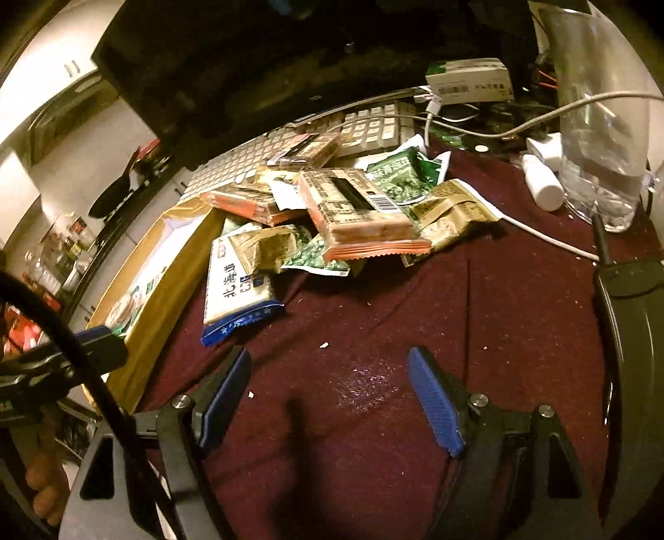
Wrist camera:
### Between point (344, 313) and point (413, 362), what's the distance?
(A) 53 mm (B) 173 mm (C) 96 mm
A

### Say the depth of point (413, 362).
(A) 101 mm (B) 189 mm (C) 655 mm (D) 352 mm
A

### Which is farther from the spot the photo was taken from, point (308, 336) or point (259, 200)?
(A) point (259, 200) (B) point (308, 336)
A

